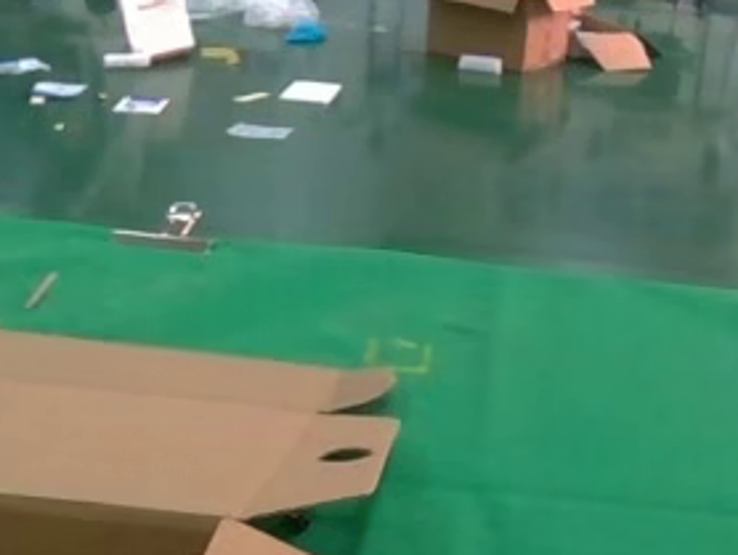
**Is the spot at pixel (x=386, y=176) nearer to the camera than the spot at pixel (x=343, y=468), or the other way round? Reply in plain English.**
The spot at pixel (x=343, y=468), I think.

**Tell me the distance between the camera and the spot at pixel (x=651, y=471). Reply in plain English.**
Maybe 1.7 ft.

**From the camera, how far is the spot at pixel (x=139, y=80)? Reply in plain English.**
Somewhere near 12.4 ft.

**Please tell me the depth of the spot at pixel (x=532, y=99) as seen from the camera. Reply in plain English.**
That's 12.4 ft.

